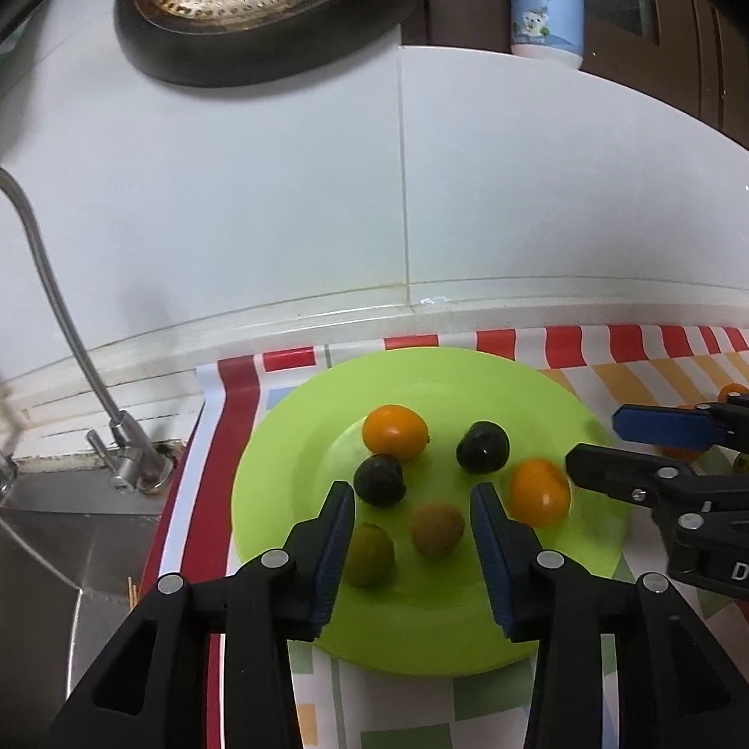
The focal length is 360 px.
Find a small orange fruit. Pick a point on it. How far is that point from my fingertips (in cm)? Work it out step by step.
Where the fingertips would meet: pixel (411, 493), depth ≈ 13.1 cm
Small orange fruit: pixel (394, 428), depth ≈ 19.7 cm
Forward = object depth − fingertip depth = 19.7 − 13.1 = 6.6 cm
Right of the fingertips ≈ -0.9 cm
Down from the fingertips ≈ -1.9 cm
Straight-line distance = √(forward² + right² + down²) = √(6.6² + (-0.9)² + (-1.9)²) = 6.9 cm
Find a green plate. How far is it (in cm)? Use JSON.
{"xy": [427, 623], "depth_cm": 13.3}
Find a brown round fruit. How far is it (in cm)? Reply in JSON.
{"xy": [437, 524], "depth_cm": 15.6}
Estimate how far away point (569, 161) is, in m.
0.21
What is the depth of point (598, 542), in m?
0.15
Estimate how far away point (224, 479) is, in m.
0.21
